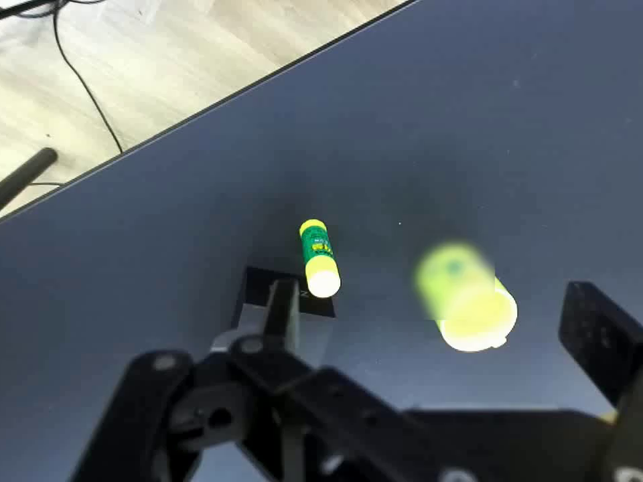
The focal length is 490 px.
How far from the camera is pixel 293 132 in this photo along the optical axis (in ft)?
1.67

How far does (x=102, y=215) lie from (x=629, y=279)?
666mm

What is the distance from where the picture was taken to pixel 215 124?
19.55 inches

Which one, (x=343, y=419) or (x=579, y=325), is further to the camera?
(x=579, y=325)

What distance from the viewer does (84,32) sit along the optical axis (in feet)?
3.66

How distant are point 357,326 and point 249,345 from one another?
0.53m

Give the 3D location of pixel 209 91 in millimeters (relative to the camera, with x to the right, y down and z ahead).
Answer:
(-268, -362, 1201)

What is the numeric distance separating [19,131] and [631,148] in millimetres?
1260

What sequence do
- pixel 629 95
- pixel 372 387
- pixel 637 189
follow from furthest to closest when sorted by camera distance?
pixel 372 387 > pixel 637 189 > pixel 629 95

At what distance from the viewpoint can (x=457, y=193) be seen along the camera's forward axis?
563 mm

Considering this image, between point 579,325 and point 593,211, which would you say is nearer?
point 579,325

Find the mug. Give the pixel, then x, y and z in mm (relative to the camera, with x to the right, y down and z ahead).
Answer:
(478, 325), at (165, 89, 508)

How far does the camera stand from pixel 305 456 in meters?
0.10

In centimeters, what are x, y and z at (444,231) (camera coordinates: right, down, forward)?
(14.8, -1.1, 58.5)

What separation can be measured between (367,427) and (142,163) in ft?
1.57

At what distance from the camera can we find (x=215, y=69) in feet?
3.87

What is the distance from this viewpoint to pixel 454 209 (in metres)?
0.57

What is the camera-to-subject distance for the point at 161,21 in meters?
1.12
